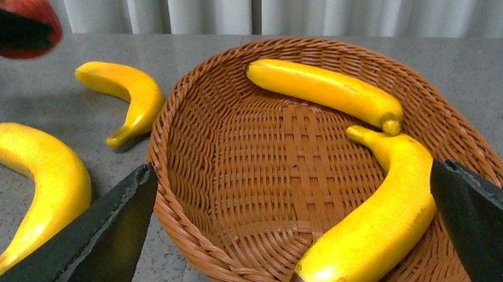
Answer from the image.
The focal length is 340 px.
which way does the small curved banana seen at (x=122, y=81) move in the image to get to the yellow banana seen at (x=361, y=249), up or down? down
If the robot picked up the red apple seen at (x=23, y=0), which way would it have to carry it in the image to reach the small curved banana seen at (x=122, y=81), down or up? down
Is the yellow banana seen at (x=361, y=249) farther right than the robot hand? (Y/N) Y
